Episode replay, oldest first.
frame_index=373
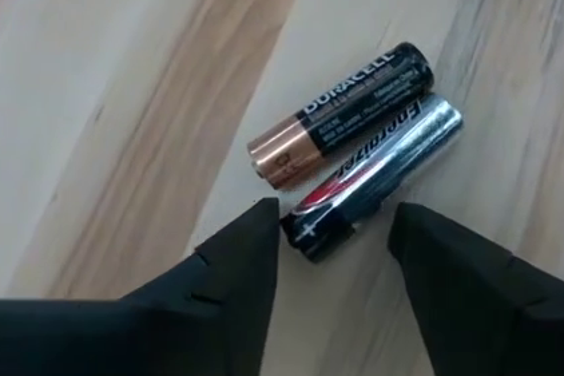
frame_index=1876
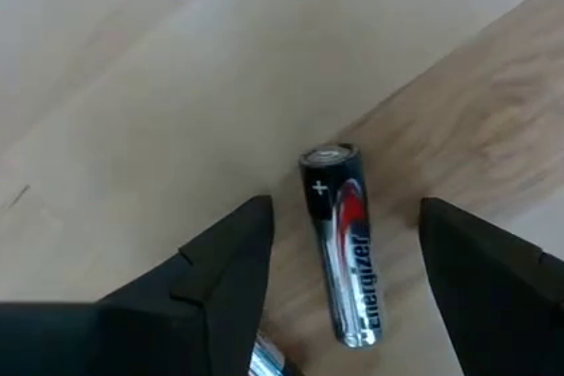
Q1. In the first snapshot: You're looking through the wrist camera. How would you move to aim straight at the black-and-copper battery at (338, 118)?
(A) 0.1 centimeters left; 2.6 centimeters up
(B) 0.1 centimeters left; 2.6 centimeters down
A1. (A)

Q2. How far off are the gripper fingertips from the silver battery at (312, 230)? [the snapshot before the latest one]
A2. 1.2 centimeters

